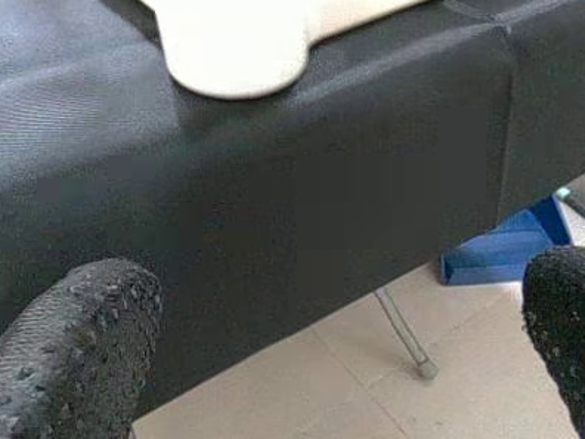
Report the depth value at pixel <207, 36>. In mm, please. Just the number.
221
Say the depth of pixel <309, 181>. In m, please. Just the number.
0.239
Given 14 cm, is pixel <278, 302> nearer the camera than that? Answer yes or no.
No.
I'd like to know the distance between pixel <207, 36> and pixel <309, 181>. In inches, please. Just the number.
2.6
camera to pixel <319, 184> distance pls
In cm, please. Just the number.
24.2
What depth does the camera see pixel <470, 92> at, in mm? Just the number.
265
